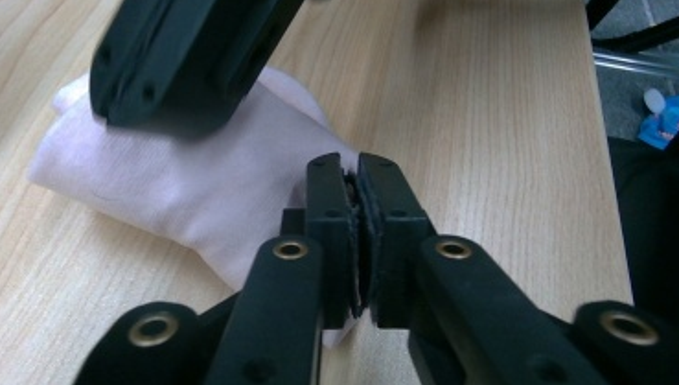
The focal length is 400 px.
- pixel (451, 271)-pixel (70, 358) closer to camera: pixel (451, 271)
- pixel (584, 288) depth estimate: 12.1 cm
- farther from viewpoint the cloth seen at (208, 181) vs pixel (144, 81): the cloth seen at (208, 181)
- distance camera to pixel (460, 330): 5.6 cm
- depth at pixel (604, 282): 12.2 cm
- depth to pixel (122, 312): 10.8 cm
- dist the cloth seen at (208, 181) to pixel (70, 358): 6.0 cm
